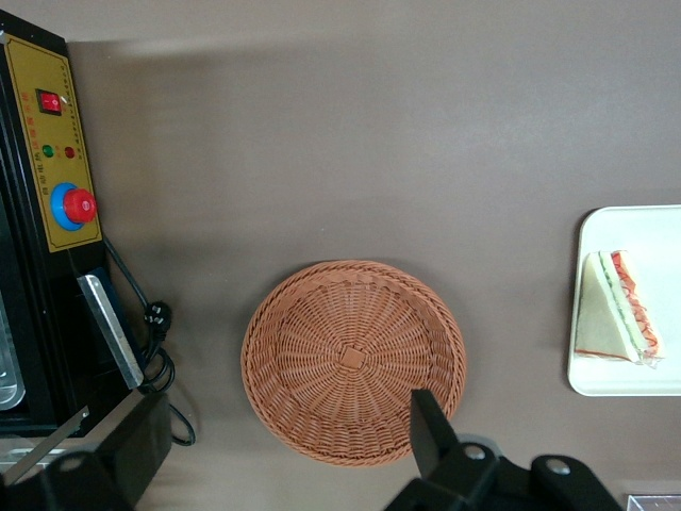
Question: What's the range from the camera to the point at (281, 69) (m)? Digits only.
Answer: 0.517

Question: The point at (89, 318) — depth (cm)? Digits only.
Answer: 51.7

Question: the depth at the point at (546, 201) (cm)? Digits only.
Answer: 53.4

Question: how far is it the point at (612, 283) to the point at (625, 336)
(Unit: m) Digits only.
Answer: 0.071

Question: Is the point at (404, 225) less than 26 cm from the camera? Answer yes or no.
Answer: No.

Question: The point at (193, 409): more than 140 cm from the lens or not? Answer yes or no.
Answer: No.

